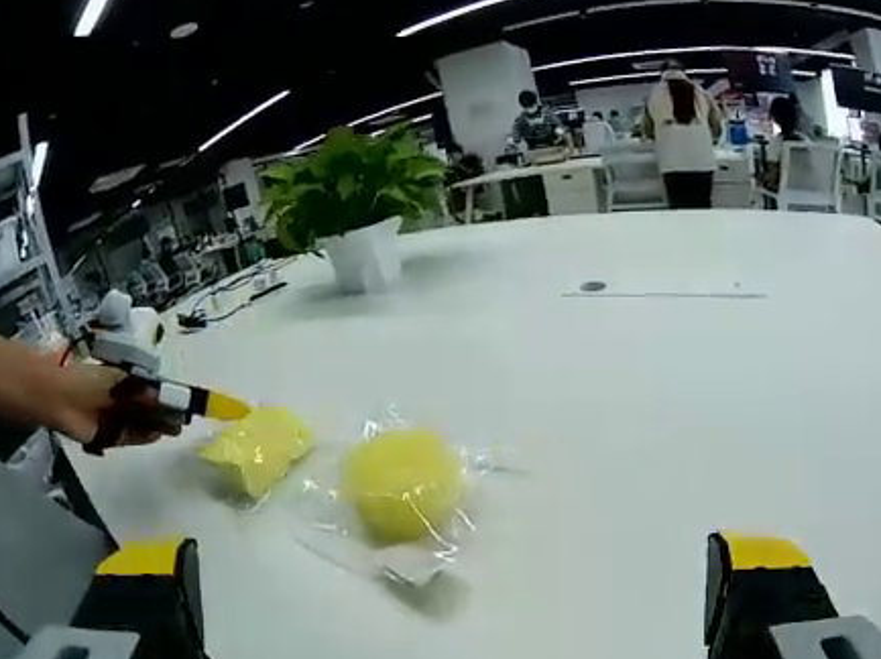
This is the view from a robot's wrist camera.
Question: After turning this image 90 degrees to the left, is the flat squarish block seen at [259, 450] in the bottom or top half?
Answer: Bottom.

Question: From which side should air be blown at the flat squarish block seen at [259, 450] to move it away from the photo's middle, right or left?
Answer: Right.

